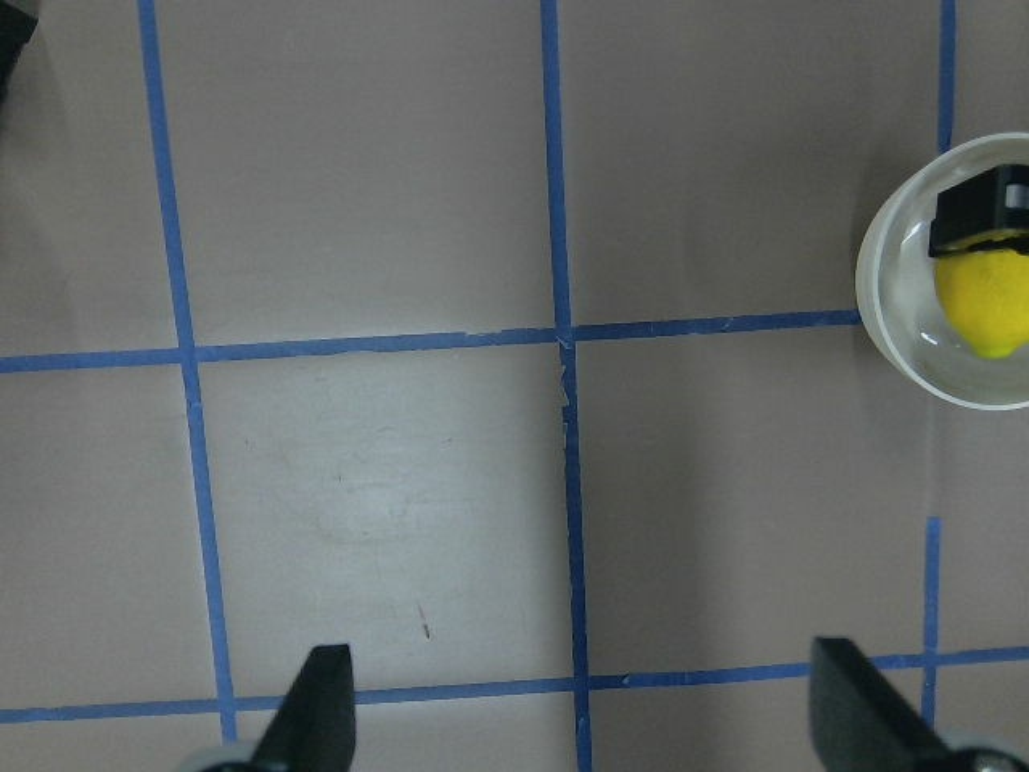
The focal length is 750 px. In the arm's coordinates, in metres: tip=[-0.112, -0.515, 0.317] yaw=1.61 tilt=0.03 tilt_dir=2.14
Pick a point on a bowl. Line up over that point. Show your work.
Bowl: pixel (909, 328)
Going straight down, the gripper lands at: (527, 430)
Offset right in the picture: about 0.247 m
Offset up in the picture: about 0.060 m
Picture right, in the arm's axes = (cos(yaw), sin(yaw)) = (cos(1.61), sin(1.61)) = (-0.039, 0.999)
Picture up, in the arm's axes = (-sin(yaw), cos(yaw)) = (-0.999, -0.039)
Move = offset right * picture right + offset up * picture up = 0.247 * (-0.039, 0.999) + 0.060 * (-0.999, -0.039) = (-0.070, 0.244) m
Goal = tip + move = (-0.112, -0.515) + (-0.070, 0.244) = (-0.182, -0.271) m
Length of the move = sqrt((-0.070)^2 + 0.244^2) = 0.254 m
Lined up before moving (within 0.02 m)? 0.254 >= 0.02, so no
